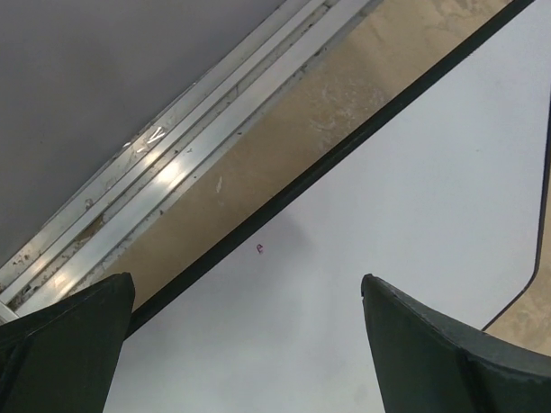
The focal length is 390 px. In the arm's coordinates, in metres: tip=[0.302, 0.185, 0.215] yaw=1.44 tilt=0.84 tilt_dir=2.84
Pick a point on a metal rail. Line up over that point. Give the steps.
Metal rail: pixel (149, 171)
Spot straight below the gripper: (238, 275)
Error right in the image: about -0.055 m
Error up in the image: about 0.063 m
Image right, in the arm's axes = (cos(yaw), sin(yaw)) = (cos(1.44), sin(1.44)) = (0.130, 0.991)
Image up, in the arm's axes = (-sin(yaw), cos(yaw)) = (-0.991, 0.130)
Move = error right * image right + error up * image up = -0.055 * (0.130, 0.991) + 0.063 * (-0.991, 0.130) = (-0.070, -0.046) m
Target = tip + move = (0.302, 0.185) + (-0.070, -0.046) = (0.232, 0.139) m
Length of the move = sqrt((-0.070)^2 + (-0.046)^2) = 0.084 m
Lined up before the move (within 0.02 m)? 0.084 >= 0.02, so no
